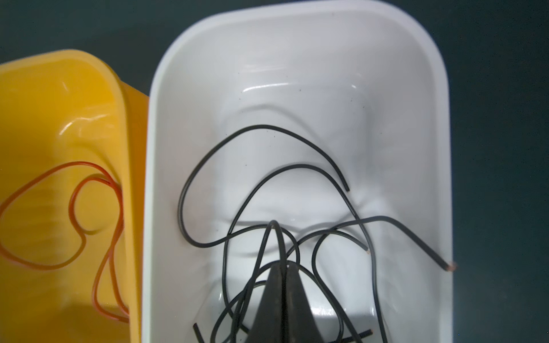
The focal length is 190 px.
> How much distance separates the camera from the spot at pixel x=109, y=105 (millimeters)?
197 mm
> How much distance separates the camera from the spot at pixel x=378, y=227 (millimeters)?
153 mm
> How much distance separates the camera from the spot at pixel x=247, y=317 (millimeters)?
167 mm
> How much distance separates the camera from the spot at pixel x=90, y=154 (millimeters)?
203 mm
